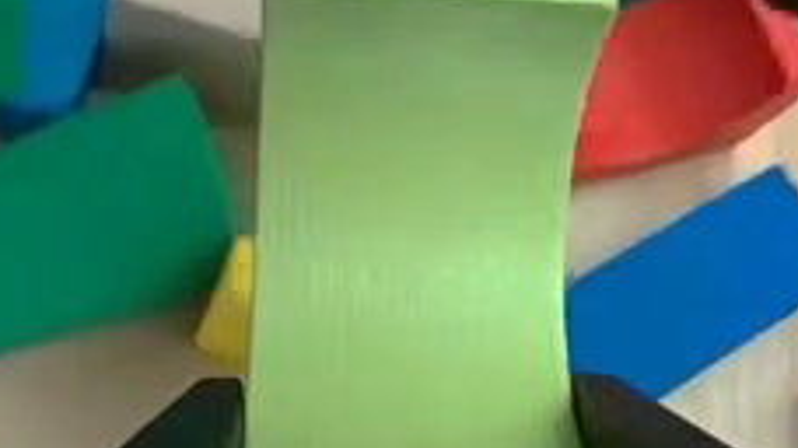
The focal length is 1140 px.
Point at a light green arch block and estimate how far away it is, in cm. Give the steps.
Pixel: (425, 257)
Edges: (258, 255), (566, 260)
Apparent span = sqrt((566 - 258)^2 + (260 - 255)^2) = 308 px
Physical span: about 2.8 cm
Distance from the camera = focal length * physical span / apparent span = 1140 * 2.8 / 308 = 10.4 cm
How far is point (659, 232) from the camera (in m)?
0.20
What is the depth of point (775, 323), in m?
0.20
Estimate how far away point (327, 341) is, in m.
0.10
